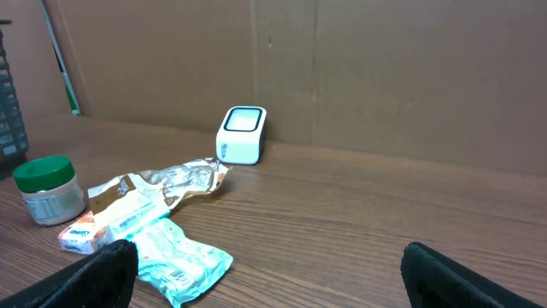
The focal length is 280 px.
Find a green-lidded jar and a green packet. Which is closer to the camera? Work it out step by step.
Green-lidded jar: pixel (46, 180), depth: about 37.3 cm
Green packet: pixel (183, 264), depth: about 29.6 cm
Compare the depths: 29.6 < 37.3
Closer: green packet
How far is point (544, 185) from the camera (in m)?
0.475
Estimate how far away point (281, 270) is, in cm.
32.0
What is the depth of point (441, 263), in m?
0.075
